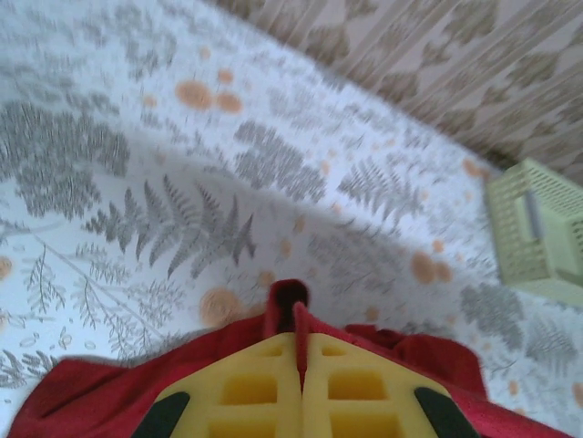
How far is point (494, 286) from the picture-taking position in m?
0.555

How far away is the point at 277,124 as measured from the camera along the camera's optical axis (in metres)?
0.446

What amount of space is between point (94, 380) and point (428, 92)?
0.592m

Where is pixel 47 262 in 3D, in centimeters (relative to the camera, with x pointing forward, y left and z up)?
(27.5, 19.3, -3.3)

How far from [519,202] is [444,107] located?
200 millimetres

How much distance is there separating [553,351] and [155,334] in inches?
24.32

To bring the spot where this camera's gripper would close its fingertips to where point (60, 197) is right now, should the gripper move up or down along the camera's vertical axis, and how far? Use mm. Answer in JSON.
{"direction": "up", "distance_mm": 53}

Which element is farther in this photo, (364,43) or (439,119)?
(439,119)

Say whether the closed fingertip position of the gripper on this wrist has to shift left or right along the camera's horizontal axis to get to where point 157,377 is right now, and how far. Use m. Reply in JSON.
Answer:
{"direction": "left", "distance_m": 0.109}

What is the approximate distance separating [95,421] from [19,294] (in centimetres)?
10.8

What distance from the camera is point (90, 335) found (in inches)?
10.72

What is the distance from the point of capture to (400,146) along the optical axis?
0.559 meters

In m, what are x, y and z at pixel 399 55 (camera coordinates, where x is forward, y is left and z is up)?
(0.528, -0.157, 0.246)

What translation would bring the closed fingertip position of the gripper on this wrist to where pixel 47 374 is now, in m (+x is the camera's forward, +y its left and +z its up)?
(0.155, 0.176, -0.075)

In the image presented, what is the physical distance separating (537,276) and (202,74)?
0.536 metres

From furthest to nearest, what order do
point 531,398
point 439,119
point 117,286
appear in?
point 439,119 → point 531,398 → point 117,286

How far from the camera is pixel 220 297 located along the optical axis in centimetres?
33.3

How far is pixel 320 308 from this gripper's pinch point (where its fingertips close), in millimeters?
297

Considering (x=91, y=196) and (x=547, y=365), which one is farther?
(x=547, y=365)

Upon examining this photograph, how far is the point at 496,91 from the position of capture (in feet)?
1.873

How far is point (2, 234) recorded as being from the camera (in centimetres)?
26.7

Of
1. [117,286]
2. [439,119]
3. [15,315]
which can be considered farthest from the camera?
[439,119]

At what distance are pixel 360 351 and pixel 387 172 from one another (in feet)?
1.538

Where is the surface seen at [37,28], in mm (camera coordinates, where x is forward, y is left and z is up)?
(335, 245, 182)

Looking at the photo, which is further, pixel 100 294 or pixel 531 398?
pixel 531 398

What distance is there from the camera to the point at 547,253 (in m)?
0.505

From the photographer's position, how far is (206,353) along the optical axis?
0.298 m
